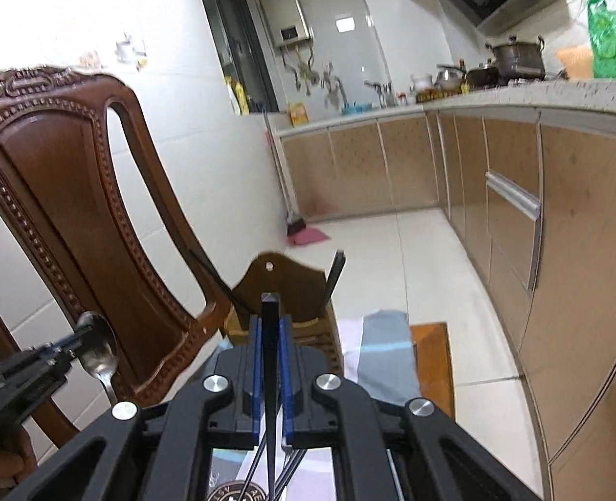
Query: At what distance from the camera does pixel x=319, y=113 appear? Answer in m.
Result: About 2.546 m.
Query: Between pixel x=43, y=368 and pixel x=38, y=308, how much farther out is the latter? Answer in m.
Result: About 0.364 m.
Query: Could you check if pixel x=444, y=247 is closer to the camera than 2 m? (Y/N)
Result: Y.
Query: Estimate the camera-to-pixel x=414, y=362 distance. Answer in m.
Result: About 0.397 m.
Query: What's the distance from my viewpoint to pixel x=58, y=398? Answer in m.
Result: About 0.497 m.
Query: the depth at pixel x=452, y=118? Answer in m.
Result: About 1.237 m.
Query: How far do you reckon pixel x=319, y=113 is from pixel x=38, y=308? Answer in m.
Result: About 2.590 m.
